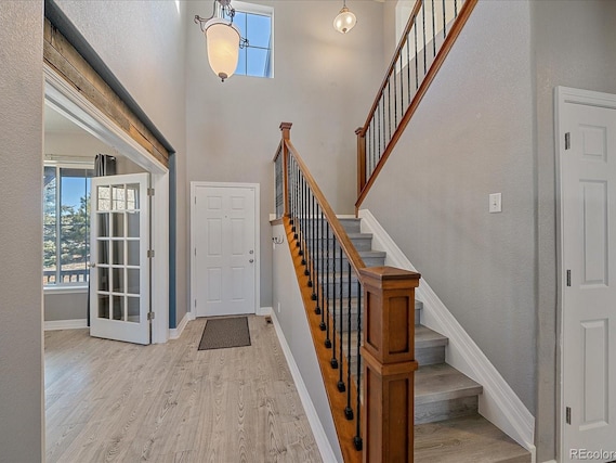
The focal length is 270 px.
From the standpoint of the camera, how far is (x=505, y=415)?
162 centimetres

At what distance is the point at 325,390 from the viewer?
1590 millimetres

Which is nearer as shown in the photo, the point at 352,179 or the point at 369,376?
the point at 369,376

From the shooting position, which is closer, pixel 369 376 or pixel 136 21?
pixel 369 376

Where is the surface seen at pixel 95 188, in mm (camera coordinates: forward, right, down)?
(3218, -2603, -531)

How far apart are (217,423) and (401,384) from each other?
1.45 m

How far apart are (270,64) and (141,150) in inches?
113

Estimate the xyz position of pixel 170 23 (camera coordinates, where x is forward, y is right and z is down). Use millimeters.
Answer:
(2994, -1549, -2329)

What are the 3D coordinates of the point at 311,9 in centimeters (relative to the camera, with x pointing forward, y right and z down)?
(435, 3, -351)

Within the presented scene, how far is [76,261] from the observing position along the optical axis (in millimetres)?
3736

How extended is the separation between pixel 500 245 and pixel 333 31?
4331 millimetres

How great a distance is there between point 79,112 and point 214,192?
2483 mm

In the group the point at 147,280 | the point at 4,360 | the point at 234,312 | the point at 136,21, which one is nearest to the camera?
the point at 4,360

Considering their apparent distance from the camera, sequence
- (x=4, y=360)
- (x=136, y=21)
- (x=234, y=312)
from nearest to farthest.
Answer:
(x=4, y=360) → (x=136, y=21) → (x=234, y=312)

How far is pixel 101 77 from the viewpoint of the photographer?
5.35 feet

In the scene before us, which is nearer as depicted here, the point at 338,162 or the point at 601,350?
the point at 601,350

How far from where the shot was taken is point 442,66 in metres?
2.20

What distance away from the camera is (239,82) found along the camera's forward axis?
4067 millimetres

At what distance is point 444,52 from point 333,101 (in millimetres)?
2449

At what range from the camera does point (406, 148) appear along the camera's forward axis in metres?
2.64

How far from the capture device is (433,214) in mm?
2265

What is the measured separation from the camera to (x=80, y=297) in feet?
11.8

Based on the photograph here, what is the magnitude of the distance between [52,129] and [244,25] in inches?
125
